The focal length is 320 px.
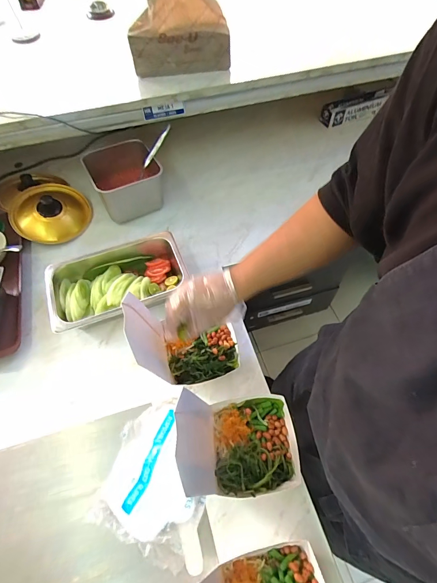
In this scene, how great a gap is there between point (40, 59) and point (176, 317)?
0.91m

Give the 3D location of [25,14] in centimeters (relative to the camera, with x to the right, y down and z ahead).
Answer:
(-50.9, -73.0, 85.1)

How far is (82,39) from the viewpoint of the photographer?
92.1 centimetres

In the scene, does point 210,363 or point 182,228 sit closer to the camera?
point 210,363

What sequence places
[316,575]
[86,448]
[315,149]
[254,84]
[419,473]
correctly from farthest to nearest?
[315,149], [254,84], [86,448], [316,575], [419,473]

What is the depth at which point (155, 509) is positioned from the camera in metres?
0.45

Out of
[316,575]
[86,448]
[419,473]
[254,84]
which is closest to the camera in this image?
[419,473]

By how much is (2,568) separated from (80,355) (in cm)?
30.7

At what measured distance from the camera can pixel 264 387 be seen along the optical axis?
1.901 ft

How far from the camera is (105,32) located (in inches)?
36.43

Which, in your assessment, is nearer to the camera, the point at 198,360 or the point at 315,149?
the point at 198,360

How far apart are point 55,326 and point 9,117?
448 mm

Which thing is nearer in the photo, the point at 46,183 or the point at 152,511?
the point at 152,511

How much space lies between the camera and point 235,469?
0.46m

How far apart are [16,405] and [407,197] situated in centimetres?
64.4

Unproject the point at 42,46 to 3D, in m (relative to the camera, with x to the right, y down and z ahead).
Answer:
(-0.464, -0.647, 0.853)

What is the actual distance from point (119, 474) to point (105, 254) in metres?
0.40

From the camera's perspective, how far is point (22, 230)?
0.75 m

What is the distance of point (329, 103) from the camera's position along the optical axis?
36.85 inches

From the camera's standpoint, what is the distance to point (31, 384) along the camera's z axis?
58.1 centimetres

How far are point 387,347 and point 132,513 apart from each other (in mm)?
418

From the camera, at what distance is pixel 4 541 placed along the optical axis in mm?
458

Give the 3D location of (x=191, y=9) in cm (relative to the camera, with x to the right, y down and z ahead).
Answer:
(-5.8, -59.3, 67.9)
